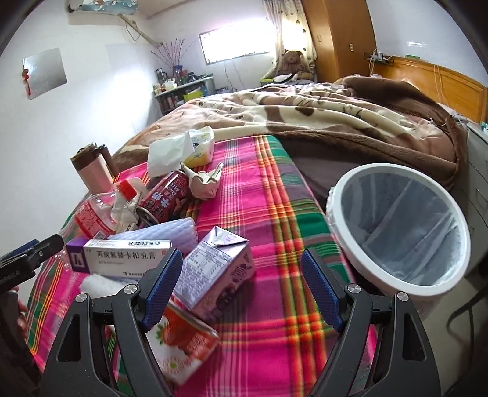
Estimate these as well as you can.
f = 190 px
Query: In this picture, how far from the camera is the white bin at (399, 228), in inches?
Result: 10.5 in
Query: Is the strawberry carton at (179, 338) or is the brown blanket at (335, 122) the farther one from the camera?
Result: the brown blanket
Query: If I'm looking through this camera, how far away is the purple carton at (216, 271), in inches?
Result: 5.1 in
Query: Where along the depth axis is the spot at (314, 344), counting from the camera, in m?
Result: 0.110 m
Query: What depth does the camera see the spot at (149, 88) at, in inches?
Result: 74.0 in
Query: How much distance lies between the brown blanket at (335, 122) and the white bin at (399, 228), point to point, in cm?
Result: 42.8 cm
